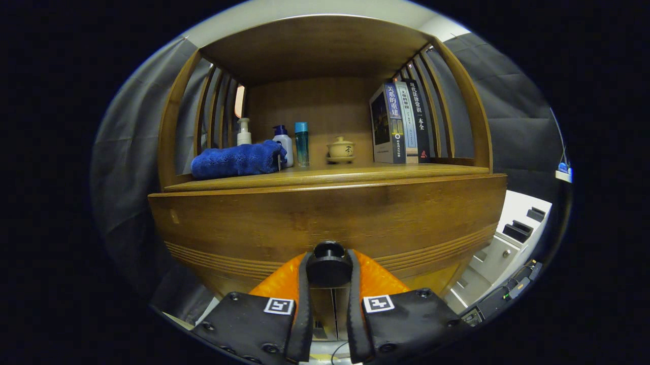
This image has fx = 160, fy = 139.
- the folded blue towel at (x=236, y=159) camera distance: 23 centimeters.
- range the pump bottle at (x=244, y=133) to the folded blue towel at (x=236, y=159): 25 centimeters.
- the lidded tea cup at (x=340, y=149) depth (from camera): 43 centimeters.
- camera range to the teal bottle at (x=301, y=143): 44 centimeters.
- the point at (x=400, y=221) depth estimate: 14 centimeters.
